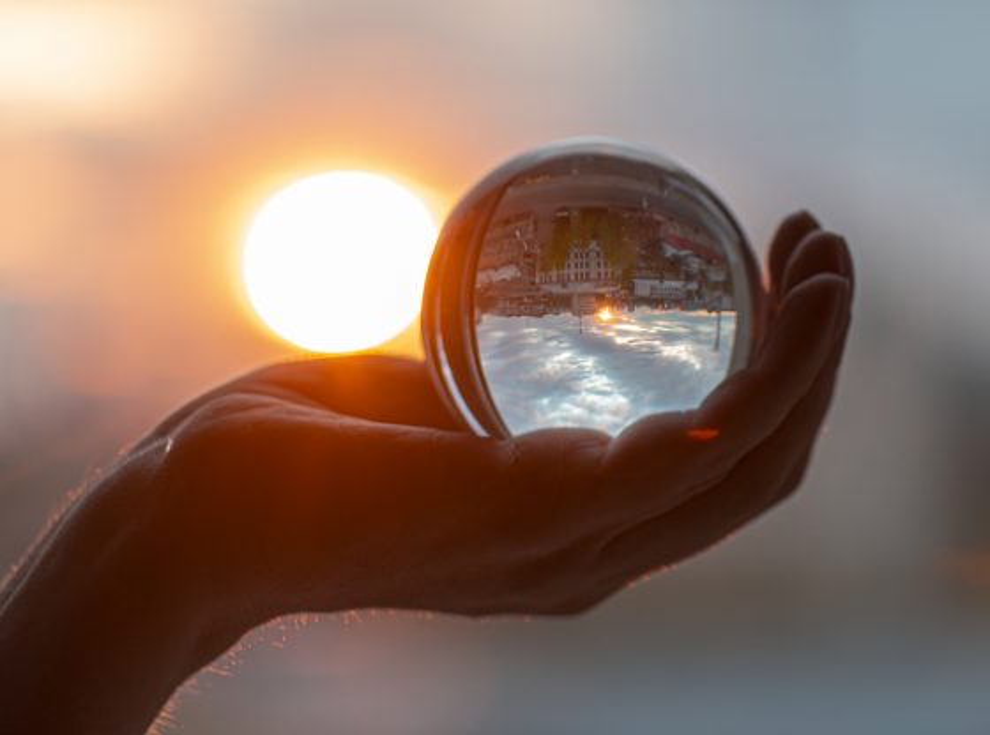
Measure the width of the glass sphere from the image. (Unit: mm) Answer: around 78 mm
